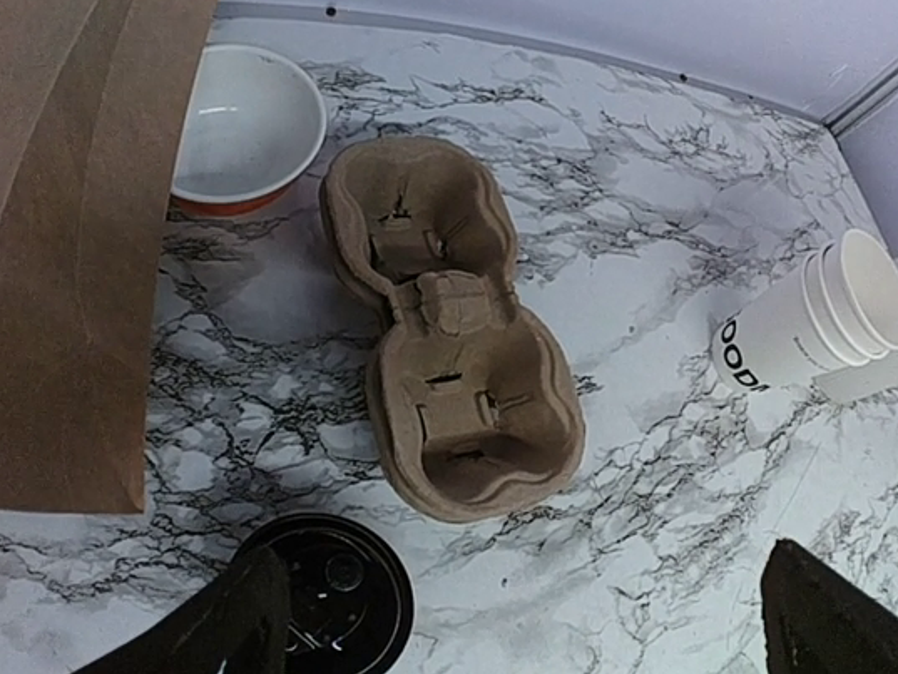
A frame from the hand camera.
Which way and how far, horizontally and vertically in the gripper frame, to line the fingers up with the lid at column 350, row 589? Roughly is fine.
Left: 0.08 metres, down: 0.15 metres
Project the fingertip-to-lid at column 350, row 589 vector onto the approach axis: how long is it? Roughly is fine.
0.10 metres
